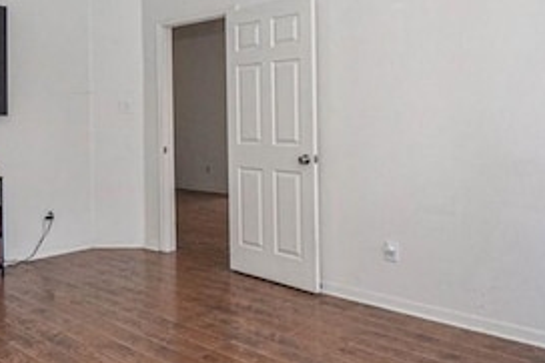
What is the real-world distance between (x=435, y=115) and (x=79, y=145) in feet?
9.60

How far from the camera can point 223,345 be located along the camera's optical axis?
319 centimetres

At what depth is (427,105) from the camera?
373 centimetres

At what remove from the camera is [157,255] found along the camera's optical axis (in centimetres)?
503

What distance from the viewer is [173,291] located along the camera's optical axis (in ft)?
13.3

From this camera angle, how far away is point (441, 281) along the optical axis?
379 cm

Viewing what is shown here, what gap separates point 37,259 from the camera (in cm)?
467

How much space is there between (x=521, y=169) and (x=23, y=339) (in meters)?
2.81

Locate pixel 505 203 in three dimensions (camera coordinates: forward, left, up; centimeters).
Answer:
(354, -119, -9)

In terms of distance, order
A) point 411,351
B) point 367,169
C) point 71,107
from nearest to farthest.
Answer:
point 411,351
point 367,169
point 71,107

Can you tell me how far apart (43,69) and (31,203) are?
1158mm

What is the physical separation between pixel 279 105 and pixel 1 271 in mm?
2452

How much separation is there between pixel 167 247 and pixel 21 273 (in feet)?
4.37

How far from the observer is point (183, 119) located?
9.30m

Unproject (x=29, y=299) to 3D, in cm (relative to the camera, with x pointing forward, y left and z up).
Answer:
(369, 161, -79)

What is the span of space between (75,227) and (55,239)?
0.22m

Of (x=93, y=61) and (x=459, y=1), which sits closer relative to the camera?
(x=459, y=1)

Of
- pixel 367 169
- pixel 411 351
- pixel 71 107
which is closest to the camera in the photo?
pixel 411 351

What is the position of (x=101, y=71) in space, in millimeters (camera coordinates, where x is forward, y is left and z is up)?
(5046, 1552, 999)

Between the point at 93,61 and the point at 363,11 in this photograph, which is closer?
the point at 363,11

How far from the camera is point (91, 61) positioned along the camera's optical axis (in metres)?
5.02

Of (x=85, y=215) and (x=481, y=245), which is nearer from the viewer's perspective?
(x=481, y=245)

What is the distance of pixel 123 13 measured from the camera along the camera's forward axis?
5058mm
